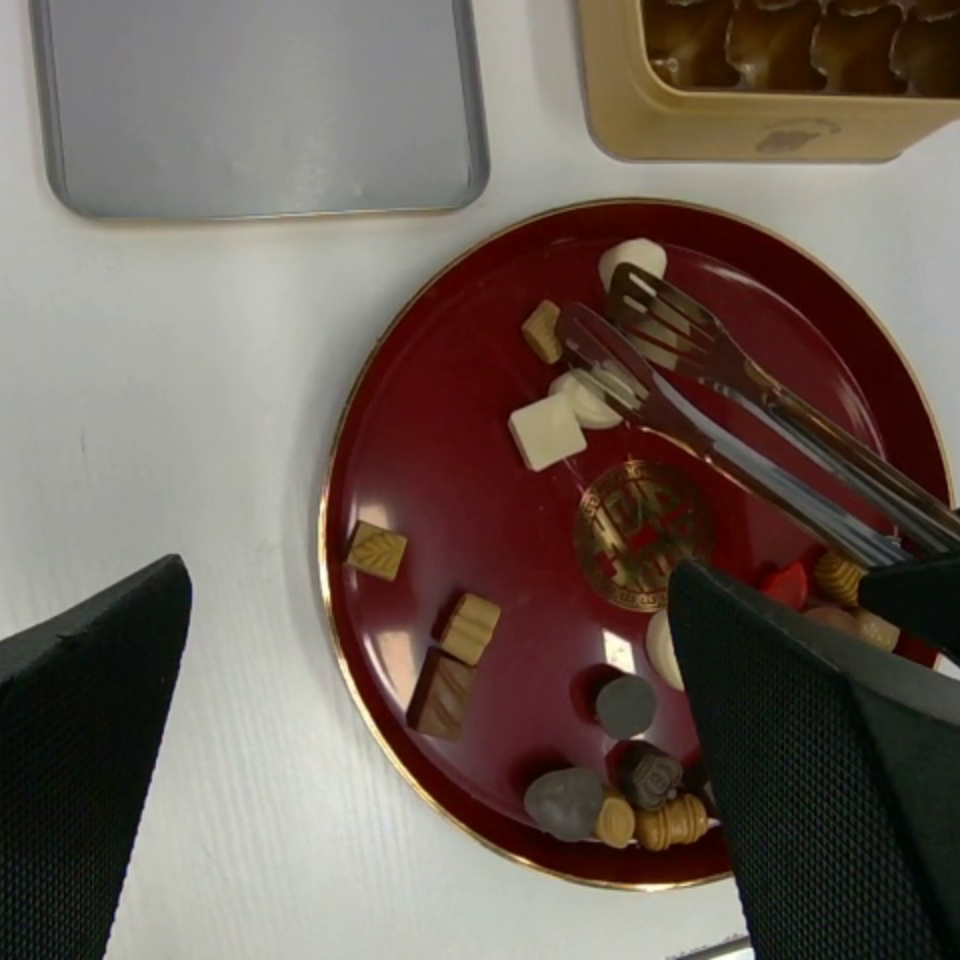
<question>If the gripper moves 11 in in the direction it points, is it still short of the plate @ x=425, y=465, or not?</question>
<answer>No.</answer>
